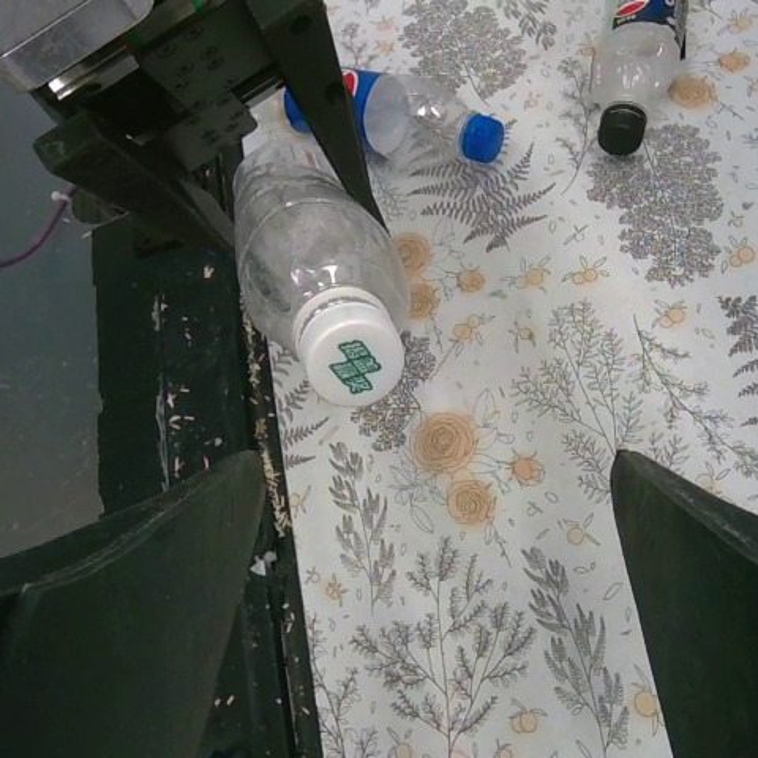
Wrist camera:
Seen by the camera, which item is not farther right, the bottle cap at x=622, y=122 or the blue cap at x=482, y=138? The blue cap
Suppose the bottle cap at x=622, y=122 gets nudged to the right in the picture; would it end up more centred? No
If the image is cropped to the columns between its right edge and the blue cap at x=482, y=138's center, is the white cap at x=349, y=346's center inside the crop? No
First claim: the bottle cap at x=622, y=122 is closer to the camera than the white cap at x=349, y=346. Second claim: the white cap at x=349, y=346 is closer to the camera than the bottle cap at x=622, y=122. Which should be rejected, the second claim or the first claim? The first claim
